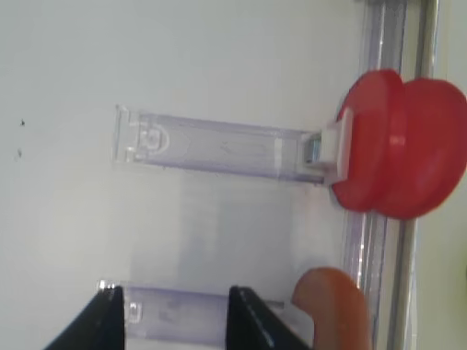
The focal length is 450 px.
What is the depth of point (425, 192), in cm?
24.3
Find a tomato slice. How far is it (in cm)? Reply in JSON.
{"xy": [376, 101], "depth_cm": 24.5}
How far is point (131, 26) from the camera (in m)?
0.31
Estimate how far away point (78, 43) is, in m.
0.31
